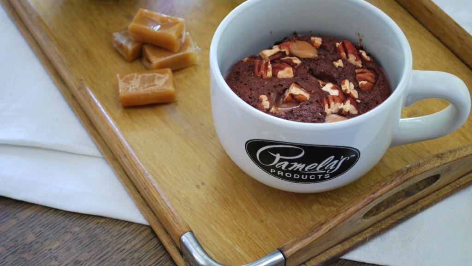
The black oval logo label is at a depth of 0.327 m.
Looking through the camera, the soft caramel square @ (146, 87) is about 0.399 m away.
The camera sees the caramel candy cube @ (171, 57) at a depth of 0.416 m.
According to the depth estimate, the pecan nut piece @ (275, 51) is 0.367 m from the camera.
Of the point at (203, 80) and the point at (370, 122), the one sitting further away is the point at (203, 80).
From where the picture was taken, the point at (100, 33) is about 0.439 m away.
